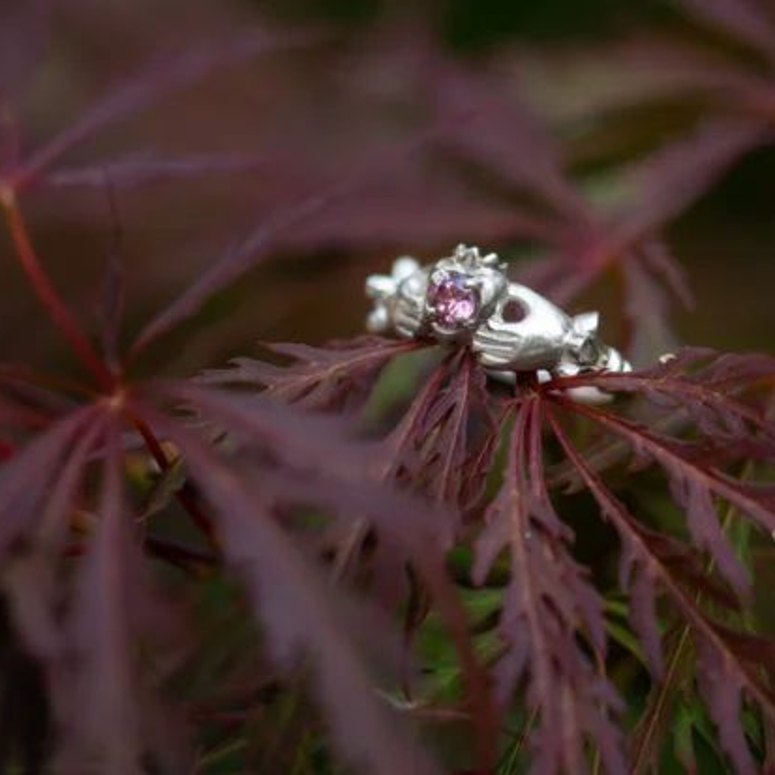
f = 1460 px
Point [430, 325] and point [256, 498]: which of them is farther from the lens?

point [430, 325]

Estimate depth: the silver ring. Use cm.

10.3

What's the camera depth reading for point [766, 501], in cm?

9.4

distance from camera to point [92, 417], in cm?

9.5

